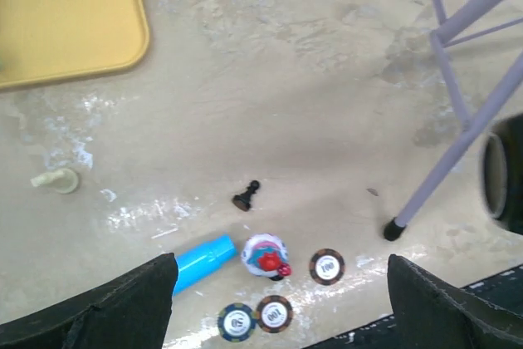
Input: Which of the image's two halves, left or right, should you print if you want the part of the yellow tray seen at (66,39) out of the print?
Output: right
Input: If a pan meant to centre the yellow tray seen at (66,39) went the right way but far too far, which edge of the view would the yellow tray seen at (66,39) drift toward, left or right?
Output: right
